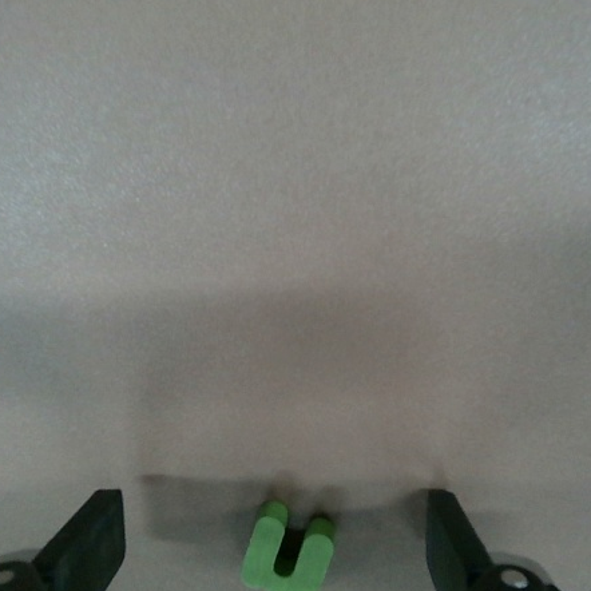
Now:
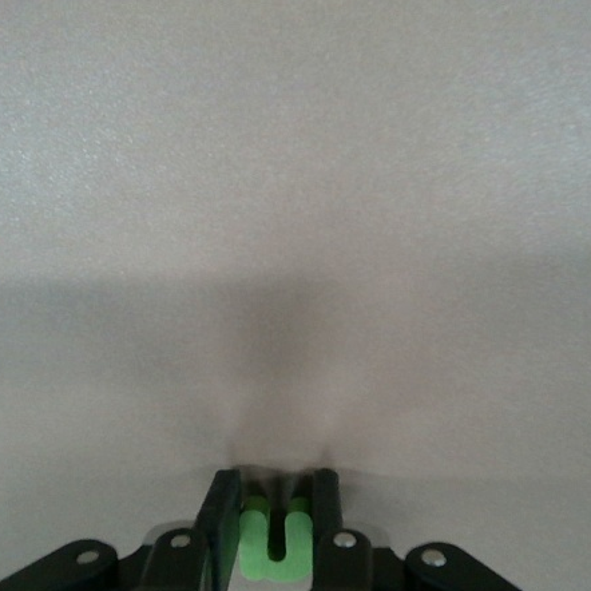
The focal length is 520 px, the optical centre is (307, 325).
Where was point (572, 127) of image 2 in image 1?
[540, 101]
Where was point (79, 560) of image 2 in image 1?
on the gripper
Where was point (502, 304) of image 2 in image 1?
[481, 299]
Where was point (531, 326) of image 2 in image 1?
[516, 321]
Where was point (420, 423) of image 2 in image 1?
[406, 433]
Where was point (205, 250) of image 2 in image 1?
[163, 268]
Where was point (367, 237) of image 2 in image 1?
[329, 239]
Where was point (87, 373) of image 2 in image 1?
[58, 405]
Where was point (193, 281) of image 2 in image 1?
[154, 301]
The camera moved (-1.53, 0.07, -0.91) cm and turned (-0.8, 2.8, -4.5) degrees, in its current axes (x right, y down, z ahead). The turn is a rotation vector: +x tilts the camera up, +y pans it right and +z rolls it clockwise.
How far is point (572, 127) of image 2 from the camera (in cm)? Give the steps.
In image 1: (540, 101)
Lens distortion: small
Without the rotation = (540, 101) rotated by (0.8, -2.8, 4.5) degrees = (528, 115)
Disparity in x = 528 - 572 = -44 px
Pixels from centre = 528 - 307 = 221 px
Depth = (focal length · move right - pixels from centre · move ahead) / disparity = (520 · (-1.53) - 221 · (-0.91)) / (-44) = (-795.6 - (-201.11)) / (-44) = -594.49 / (-44) = 13.5 cm
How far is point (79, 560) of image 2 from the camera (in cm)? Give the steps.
In image 1: it moves with the camera, so can't triangulate
Depth by eye ≈ 10.8 cm
